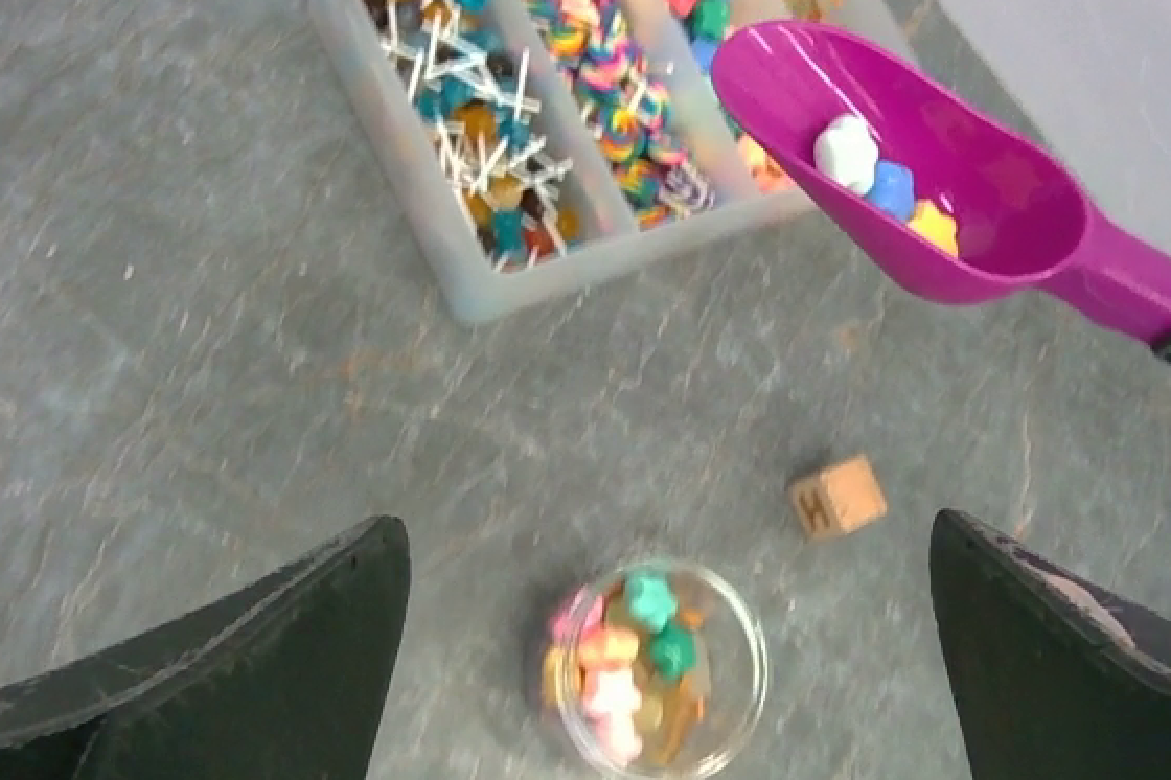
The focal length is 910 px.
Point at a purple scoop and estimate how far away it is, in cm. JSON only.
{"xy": [801, 72], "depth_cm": 26.6}
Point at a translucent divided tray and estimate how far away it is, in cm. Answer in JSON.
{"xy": [488, 289], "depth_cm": 36.8}
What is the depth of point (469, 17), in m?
0.405
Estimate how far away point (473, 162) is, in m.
0.392
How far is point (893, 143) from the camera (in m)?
0.283
